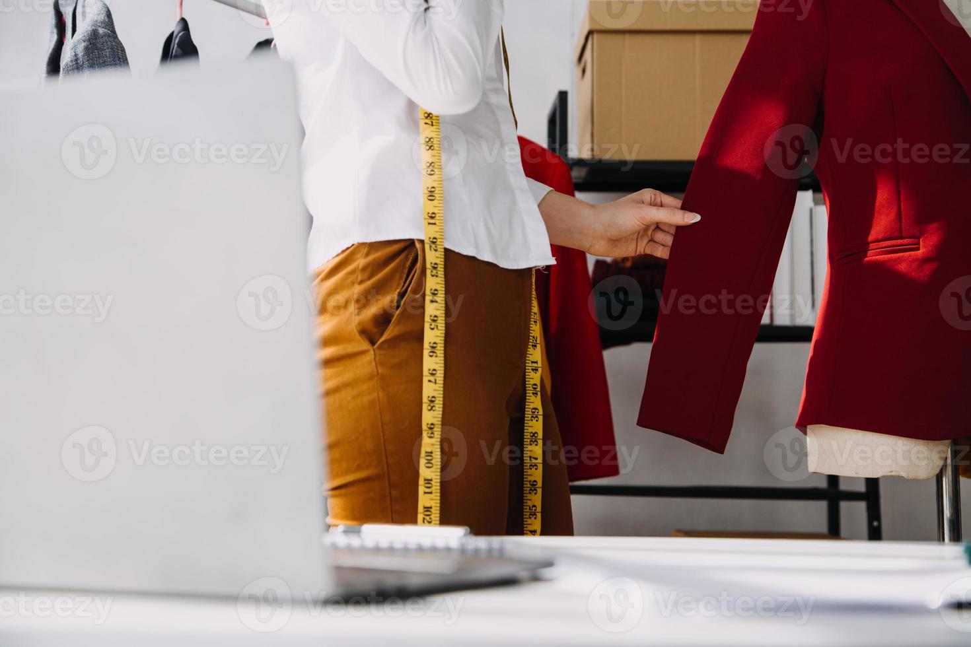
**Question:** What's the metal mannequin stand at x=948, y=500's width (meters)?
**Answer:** around 0.026 meters

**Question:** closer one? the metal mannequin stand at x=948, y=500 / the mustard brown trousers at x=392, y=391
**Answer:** the mustard brown trousers

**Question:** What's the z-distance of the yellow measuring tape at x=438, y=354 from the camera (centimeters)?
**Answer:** around 119.7 centimeters

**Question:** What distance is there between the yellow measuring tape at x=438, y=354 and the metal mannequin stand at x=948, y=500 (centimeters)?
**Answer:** around 61.0 centimeters

